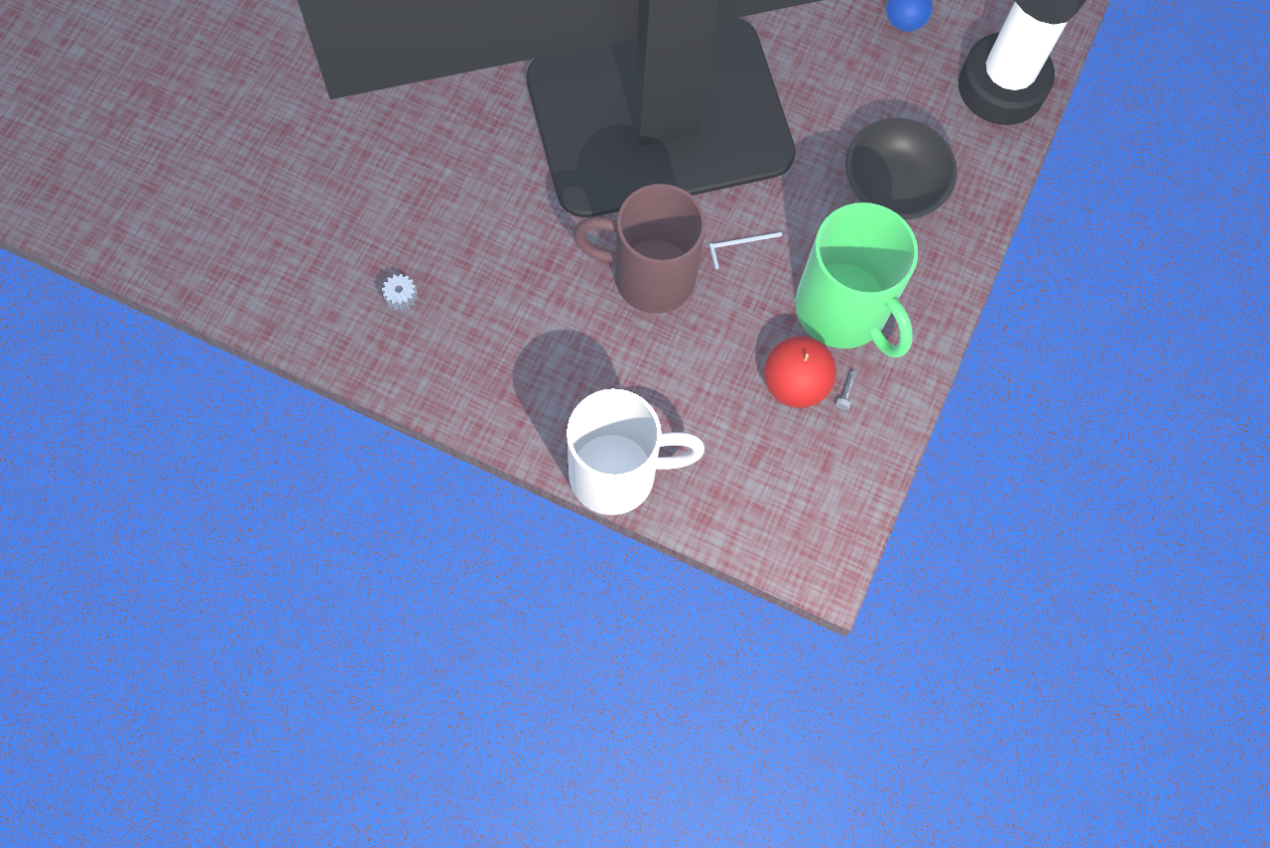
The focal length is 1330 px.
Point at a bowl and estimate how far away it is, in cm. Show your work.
Location: (901, 167)
Endpoints: (850, 145), (952, 187)
Span in pixels = sqrt((952 - 850)^2 + (187 - 145)^2) = 110 px
Physical span ≈ 9.8 cm
Depth = focal length * physical span / span in pixels = 1330 * 9.8 / 110 = 118.5 cm
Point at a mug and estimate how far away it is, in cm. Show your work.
Location: (617, 448)
Endpoints: (584, 398), (652, 485)
Span in pixels = sqrt((652 - 584)^2 + (485 - 398)^2) = 110 px
Physical span ≈ 8.6 cm
Depth = focal length * physical span / span in pixels = 1330 * 8.6 / 110 = 104.0 cm
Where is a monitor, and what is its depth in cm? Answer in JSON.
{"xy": [587, 84], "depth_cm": 121.4}
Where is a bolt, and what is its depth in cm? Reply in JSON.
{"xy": [843, 400], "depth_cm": 112.1}
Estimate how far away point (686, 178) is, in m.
1.19
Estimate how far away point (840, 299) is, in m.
1.06
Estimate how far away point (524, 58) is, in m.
1.07
